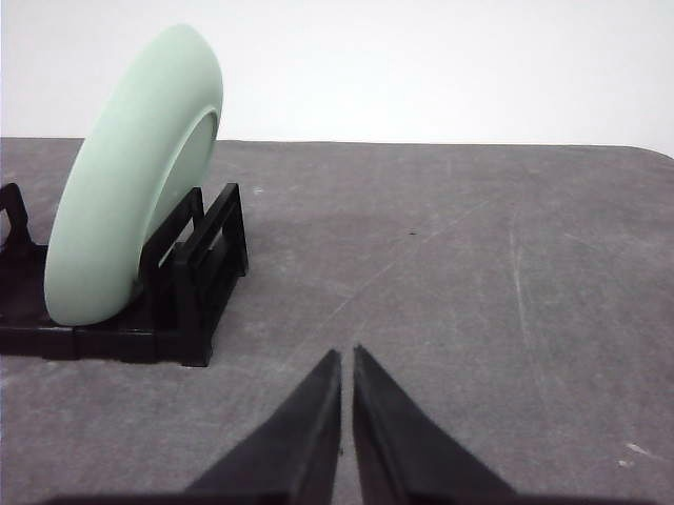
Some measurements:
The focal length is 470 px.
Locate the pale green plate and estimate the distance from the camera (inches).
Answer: (127,179), 8.9 inches
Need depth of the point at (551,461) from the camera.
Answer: 9.7 inches
